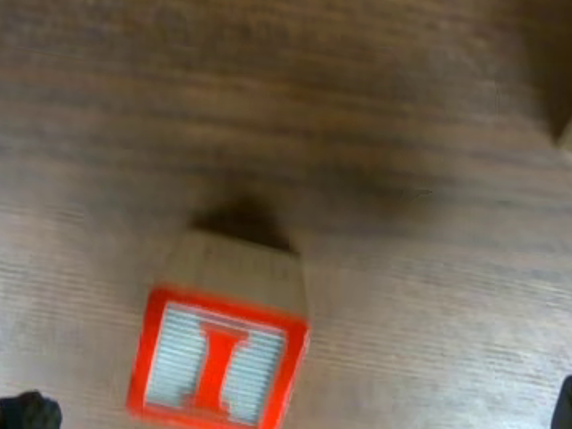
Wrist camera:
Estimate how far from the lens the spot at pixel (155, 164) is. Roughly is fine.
12 cm

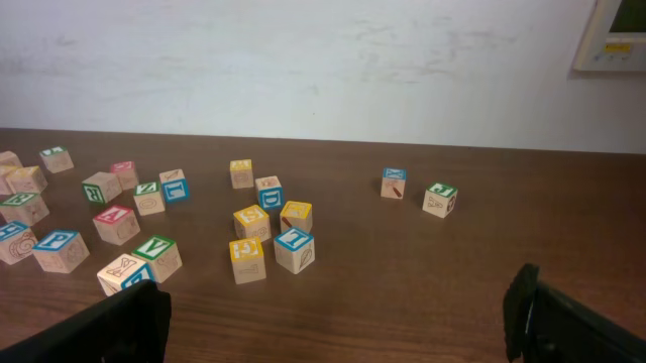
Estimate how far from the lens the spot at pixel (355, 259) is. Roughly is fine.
35 cm

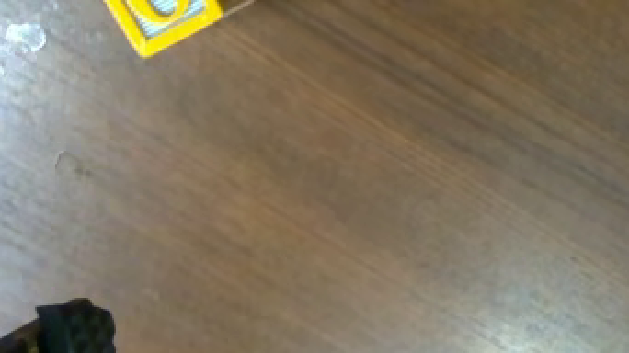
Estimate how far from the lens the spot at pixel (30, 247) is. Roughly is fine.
27 cm

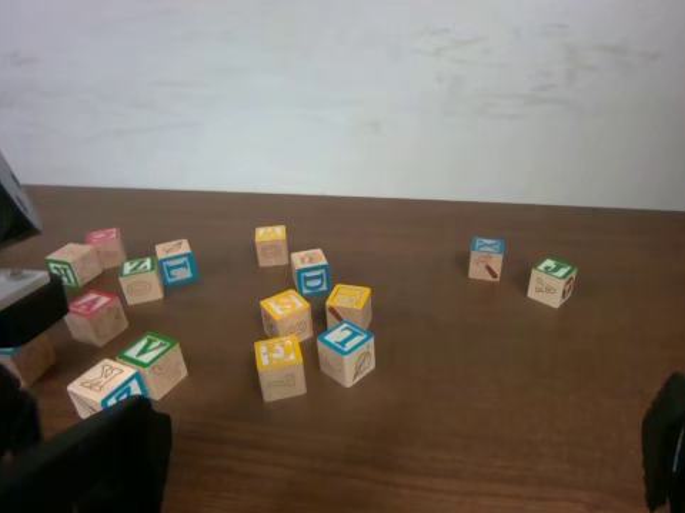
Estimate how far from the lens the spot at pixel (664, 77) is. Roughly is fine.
49 cm

